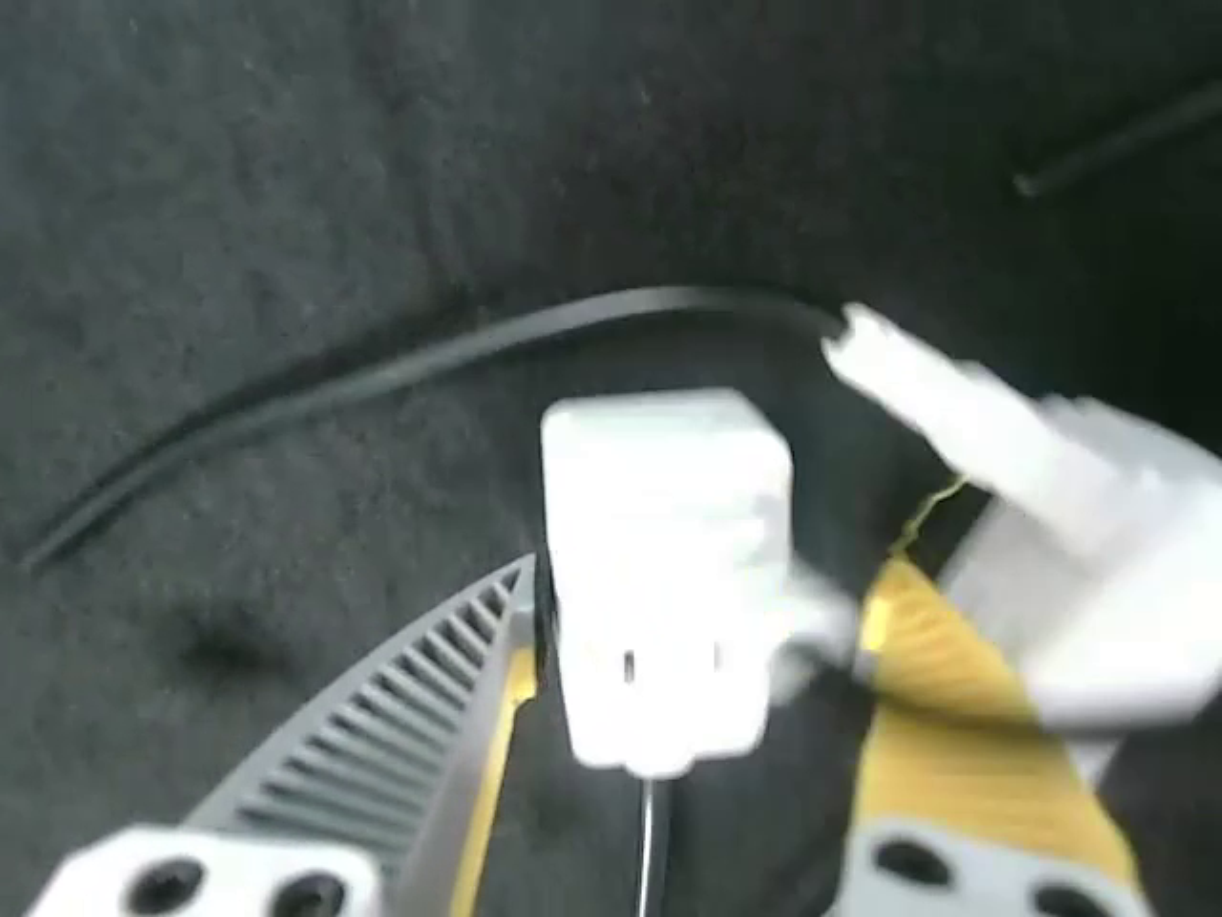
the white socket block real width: 2.8 cm
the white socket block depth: 10.3 cm
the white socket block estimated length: 4.9 cm
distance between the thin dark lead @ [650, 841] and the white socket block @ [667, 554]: 7.5 cm
